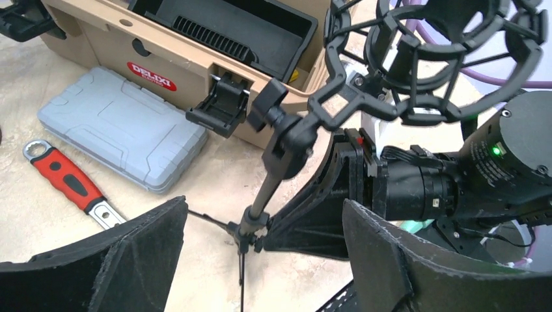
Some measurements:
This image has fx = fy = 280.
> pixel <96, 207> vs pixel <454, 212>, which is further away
Pixel <96, 207>
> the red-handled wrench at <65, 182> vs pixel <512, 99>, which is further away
The red-handled wrench at <65, 182>
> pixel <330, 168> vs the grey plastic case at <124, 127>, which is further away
The grey plastic case at <124, 127>
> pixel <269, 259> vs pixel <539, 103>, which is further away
Pixel <269, 259>
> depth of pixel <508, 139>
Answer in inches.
6.2 in
